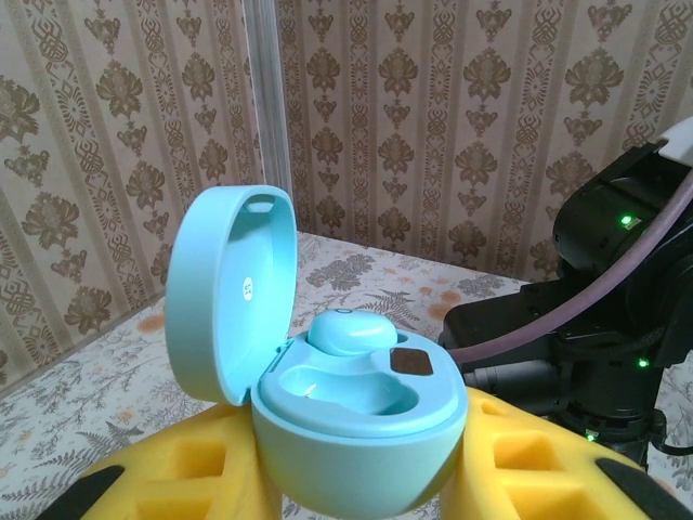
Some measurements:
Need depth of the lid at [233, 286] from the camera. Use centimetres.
8.6 cm
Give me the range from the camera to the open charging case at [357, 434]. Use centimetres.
6.0 cm
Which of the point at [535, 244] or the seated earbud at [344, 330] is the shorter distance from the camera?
The seated earbud at [344, 330]
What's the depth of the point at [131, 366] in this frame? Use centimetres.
52.0 cm
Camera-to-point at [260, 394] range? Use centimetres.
7.4 cm
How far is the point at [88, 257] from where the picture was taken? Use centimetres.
57.6 cm
